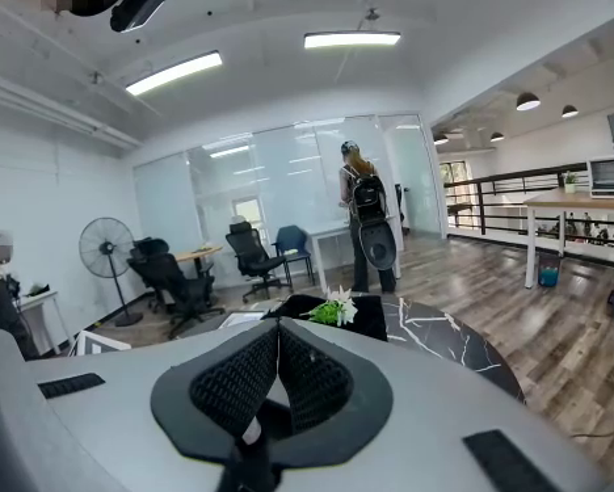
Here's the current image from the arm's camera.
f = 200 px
Relative to the camera, the point at (197,176) sits at a depth of 9 feet.
Relative to the camera, the point at (427,122) sits at a depth of 10 feet.
Relative to the camera, the point at (147,202) sits at a depth of 9 feet.
Relative to the camera, the point at (217,130) sits at a depth of 9 feet.
Relative to the camera, the point at (287,248) sits at a depth of 9 feet.
Relative to the camera, the point at (308,76) sits at a depth of 9 feet.
